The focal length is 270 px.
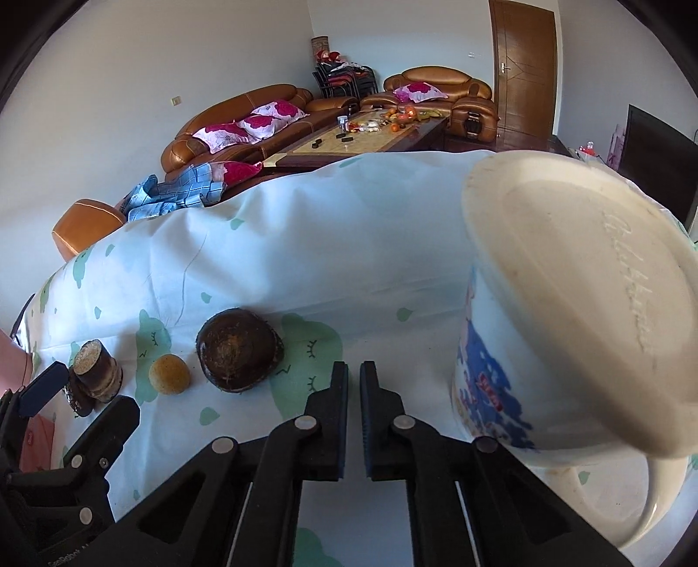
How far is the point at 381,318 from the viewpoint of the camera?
138 millimetres

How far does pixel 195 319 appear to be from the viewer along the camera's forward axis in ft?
0.490

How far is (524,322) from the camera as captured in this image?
0.139 feet

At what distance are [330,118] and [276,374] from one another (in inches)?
114.30

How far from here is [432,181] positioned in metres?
0.132

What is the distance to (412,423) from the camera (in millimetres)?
74

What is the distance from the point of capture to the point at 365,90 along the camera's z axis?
2765 millimetres

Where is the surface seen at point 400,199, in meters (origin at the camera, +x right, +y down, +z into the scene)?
(0.026, -0.053, 0.132)

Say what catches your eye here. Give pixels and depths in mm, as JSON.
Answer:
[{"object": "dark round fruit", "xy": [237, 350], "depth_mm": 122}]

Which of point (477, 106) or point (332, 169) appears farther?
point (477, 106)

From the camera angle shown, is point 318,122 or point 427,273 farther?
point 318,122

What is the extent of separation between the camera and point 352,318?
0.459 ft

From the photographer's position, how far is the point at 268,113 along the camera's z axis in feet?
6.723

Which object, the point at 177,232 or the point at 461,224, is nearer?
the point at 461,224

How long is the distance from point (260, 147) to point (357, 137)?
35.77 inches

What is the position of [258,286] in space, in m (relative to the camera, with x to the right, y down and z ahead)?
(-0.051, -0.008, 0.141)

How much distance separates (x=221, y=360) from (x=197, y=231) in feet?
0.297

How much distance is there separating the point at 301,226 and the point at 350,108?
128.32 inches
